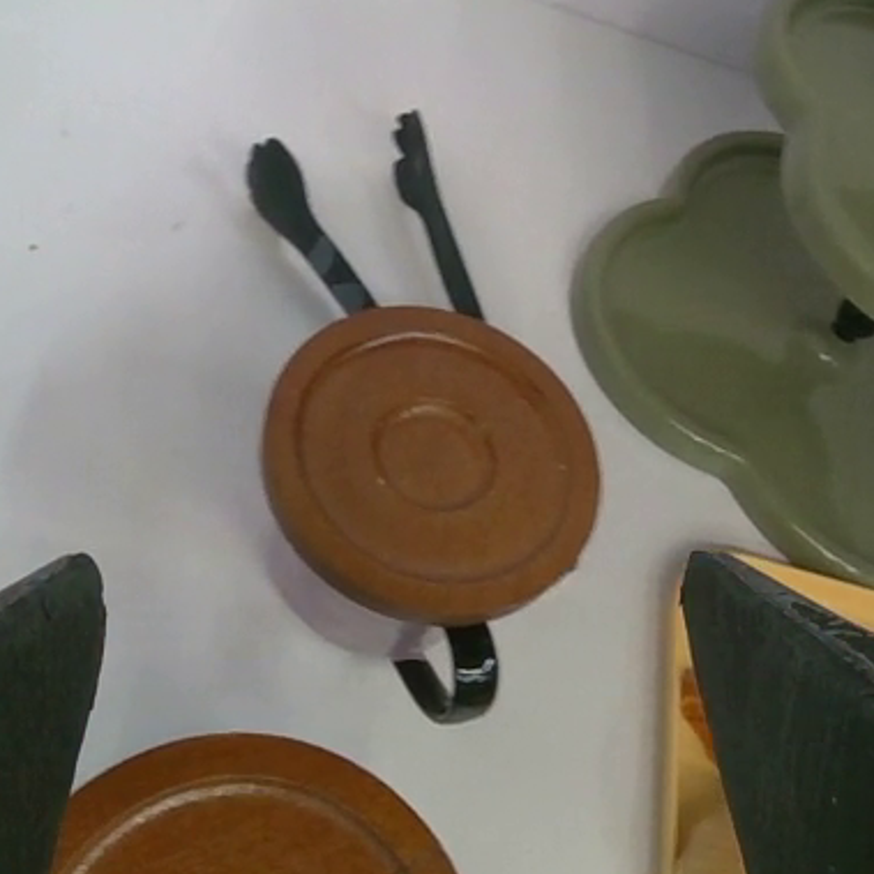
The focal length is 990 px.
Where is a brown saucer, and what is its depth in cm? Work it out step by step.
Position in the image: (430, 450)
Edge pixels: (264, 465), (596, 465)
Apparent span = 596 - 264 = 332 px
Real span ≈ 10.7 cm
Depth = focal length × real span / apparent span = 990 × 10.7 / 332 = 31.9 cm
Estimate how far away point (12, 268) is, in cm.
41.6
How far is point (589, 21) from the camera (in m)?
0.608
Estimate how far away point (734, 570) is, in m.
0.133
